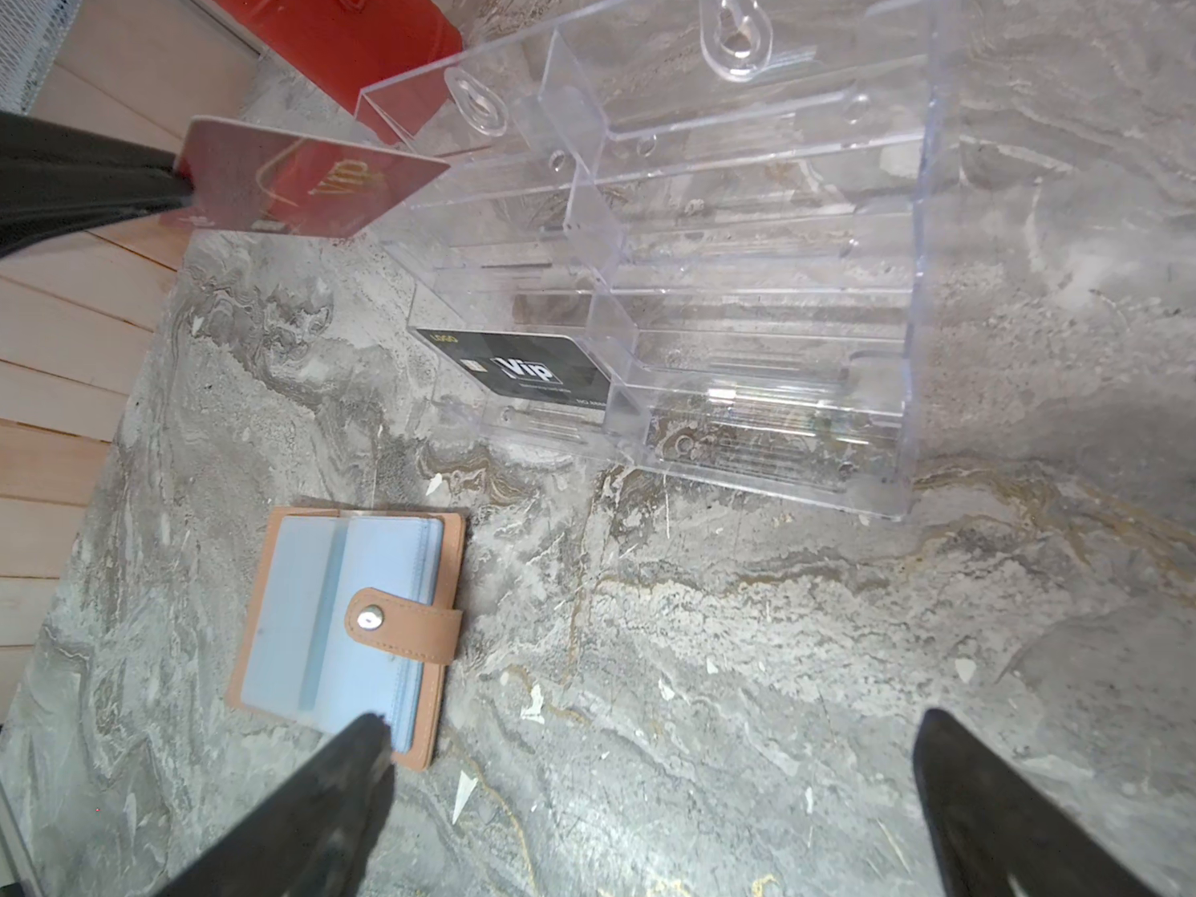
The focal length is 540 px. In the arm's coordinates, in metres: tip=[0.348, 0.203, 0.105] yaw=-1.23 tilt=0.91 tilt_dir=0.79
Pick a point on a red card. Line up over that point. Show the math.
Red card: pixel (308, 184)
Spot straight below the gripper: (803, 695)
Offset right in the picture ~ -0.083 m
Offset up in the picture ~ 0.121 m
Picture right, in the arm's axes = (cos(yaw), sin(yaw)) = (cos(-1.23), sin(-1.23)) = (0.334, -0.942)
Picture up, in the arm's axes = (-sin(yaw), cos(yaw)) = (0.942, 0.334)
Move = offset right * picture right + offset up * picture up = -0.083 * (0.334, -0.942) + 0.121 * (0.942, 0.334) = (0.086, 0.119) m
New position = tip + move = (0.348, 0.203) + (0.086, 0.119) = (0.434, 0.322) m
Distance to move = sqrt(0.086**2 + 0.119**2) = 0.147 m
Lined up to begin with (within 0.02 m)? 0.147 >= 0.02, so no
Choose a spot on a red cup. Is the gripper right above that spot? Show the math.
Red cup: pixel (333, 21)
Spot straight below the gripper: (803, 695)
Offset right in the picture ~ -0.222 m
Offset up in the picture ~ 0.331 m
Picture right, in the arm's axes = (cos(yaw), sin(yaw)) = (cos(-1.23), sin(-1.23)) = (0.334, -0.942)
Picture up, in the arm's axes = (-sin(yaw), cos(yaw)) = (0.942, 0.334)
Move = offset right * picture right + offset up * picture up = -0.222 * (0.334, -0.942) + 0.331 * (0.942, 0.334) = (0.238, 0.320) m
New position = tip + move = (0.348, 0.203) + (0.238, 0.320) = (0.586, 0.523) m
Distance to move = sqrt(0.238**2 + 0.320**2) = 0.399 m
Lined up (within 0.02 m)? 0.399 >= 0.02, so no
